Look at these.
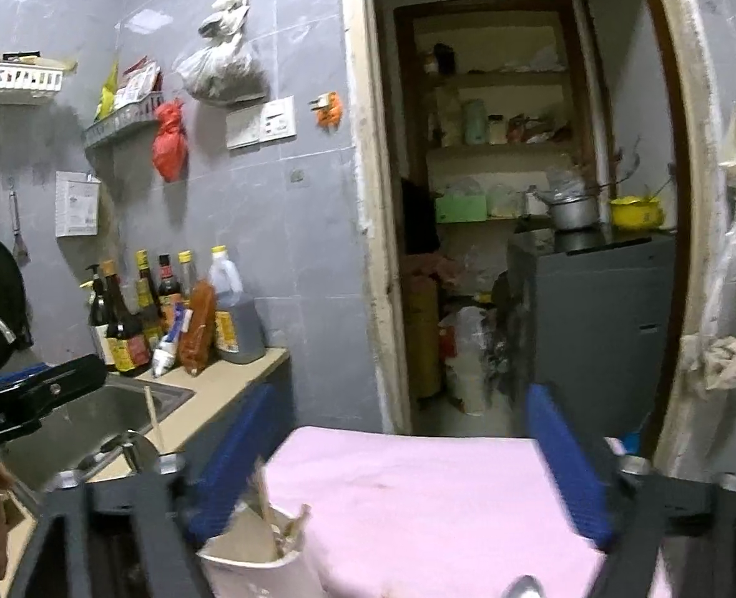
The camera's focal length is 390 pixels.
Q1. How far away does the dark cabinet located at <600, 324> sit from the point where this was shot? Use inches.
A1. 39 inches.

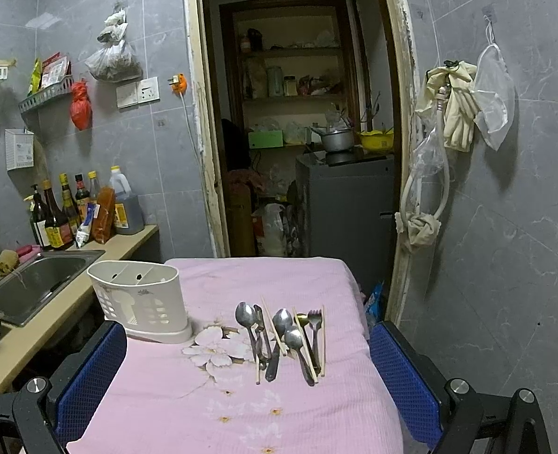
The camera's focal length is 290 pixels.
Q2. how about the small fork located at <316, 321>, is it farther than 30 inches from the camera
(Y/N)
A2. N.

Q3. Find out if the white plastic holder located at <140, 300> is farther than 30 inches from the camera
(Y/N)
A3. N.

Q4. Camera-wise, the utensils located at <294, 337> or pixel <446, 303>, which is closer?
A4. The utensils located at <294, 337>.

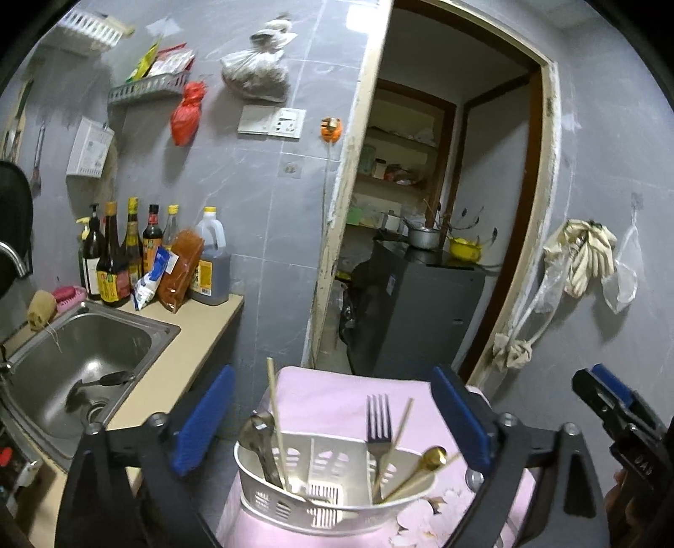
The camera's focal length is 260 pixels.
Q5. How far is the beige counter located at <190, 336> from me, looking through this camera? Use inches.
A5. 20 inches.

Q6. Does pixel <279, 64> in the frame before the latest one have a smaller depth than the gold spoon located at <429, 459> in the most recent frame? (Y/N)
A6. N.

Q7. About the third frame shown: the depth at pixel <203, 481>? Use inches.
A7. 29 inches.

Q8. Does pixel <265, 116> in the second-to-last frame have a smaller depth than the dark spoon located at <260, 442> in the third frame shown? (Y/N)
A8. N.

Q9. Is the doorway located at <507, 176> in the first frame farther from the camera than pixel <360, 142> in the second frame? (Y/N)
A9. Y.

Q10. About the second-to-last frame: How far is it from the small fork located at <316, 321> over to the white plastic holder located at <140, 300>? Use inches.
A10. 12 inches.

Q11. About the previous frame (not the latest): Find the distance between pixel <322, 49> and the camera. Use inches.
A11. 73 inches.

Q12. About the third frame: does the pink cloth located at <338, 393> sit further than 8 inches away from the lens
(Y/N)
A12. Y.

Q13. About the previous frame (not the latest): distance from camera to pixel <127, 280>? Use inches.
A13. 19 inches.

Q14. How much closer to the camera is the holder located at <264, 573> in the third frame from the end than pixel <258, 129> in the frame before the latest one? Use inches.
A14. 72 inches.

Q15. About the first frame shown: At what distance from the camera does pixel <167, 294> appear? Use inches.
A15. 34 inches.

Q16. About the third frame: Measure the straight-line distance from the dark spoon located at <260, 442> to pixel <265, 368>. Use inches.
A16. 27 inches.

